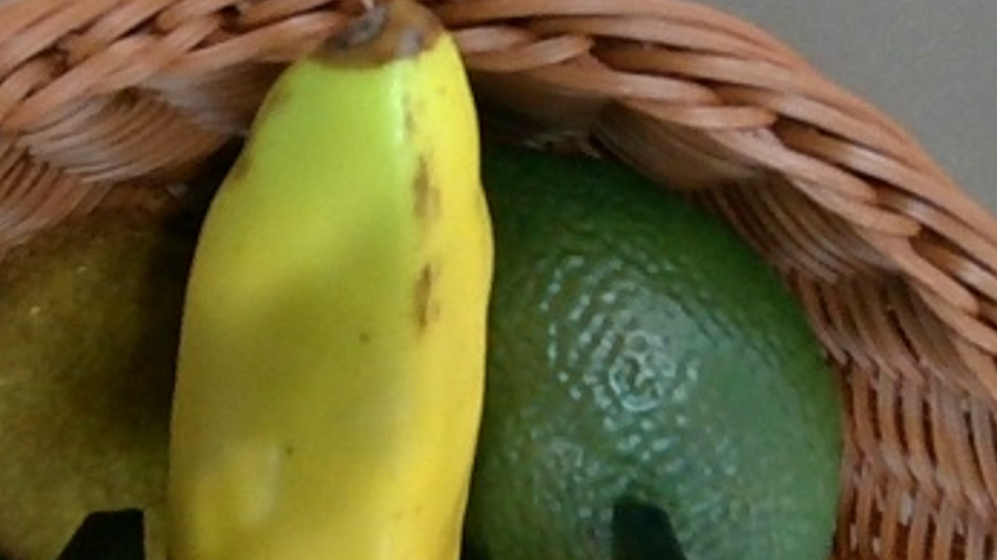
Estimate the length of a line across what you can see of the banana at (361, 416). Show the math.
Physical span ≈ 3.7 cm
Endpoints: (174, 415), (478, 417)
Span in the image = √((478 - 174)² + (417 - 415)²) = 304 px
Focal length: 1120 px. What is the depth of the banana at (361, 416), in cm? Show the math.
Distance = focal length × physical span / span in the image = 1120 × 3.7 / 304 = 13.6 cm
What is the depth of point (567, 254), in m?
0.156
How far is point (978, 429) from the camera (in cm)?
16.9
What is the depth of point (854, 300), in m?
0.176
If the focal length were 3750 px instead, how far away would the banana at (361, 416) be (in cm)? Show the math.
Distance = focal length × physical span / span in the image = 3750 × 3.7 / 304 = 45.6 cm
